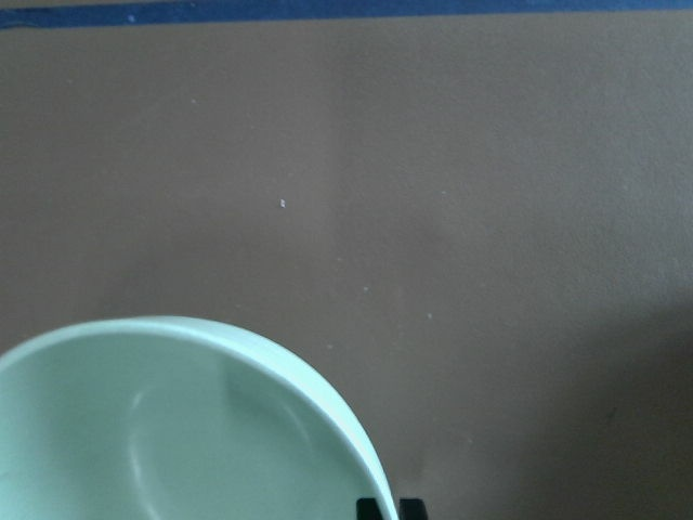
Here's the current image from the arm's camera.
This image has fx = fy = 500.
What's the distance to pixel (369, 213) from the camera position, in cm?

Close to 20.6 cm.

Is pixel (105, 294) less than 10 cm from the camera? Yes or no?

No.

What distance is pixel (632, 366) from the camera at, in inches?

That's 7.2 in.

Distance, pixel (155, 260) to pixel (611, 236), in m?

Just about 0.188 m.

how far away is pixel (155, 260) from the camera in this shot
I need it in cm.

Somewhere near 22.1 cm.

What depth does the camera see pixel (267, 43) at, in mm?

I'd say 221 mm.

